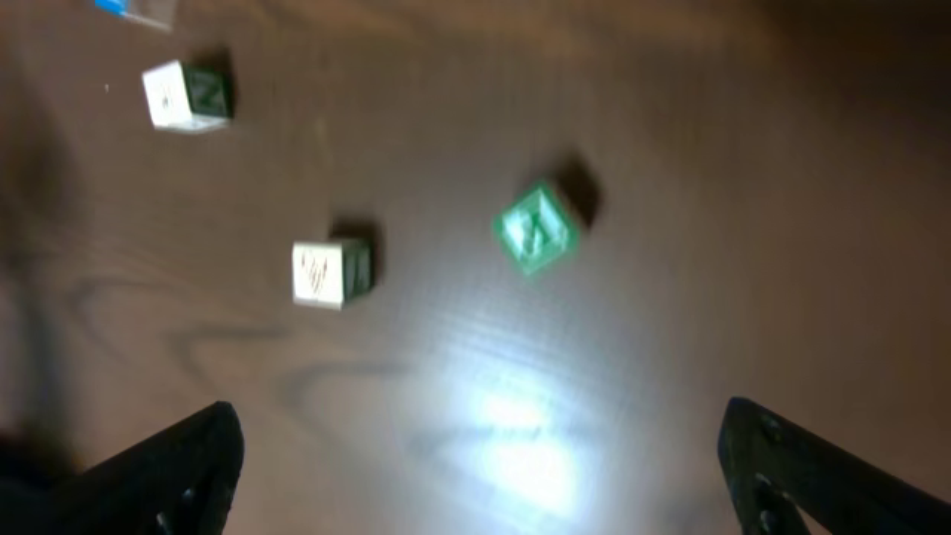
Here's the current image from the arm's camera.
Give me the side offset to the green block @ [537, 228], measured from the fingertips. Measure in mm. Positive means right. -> +28
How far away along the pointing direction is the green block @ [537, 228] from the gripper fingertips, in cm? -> 12.4
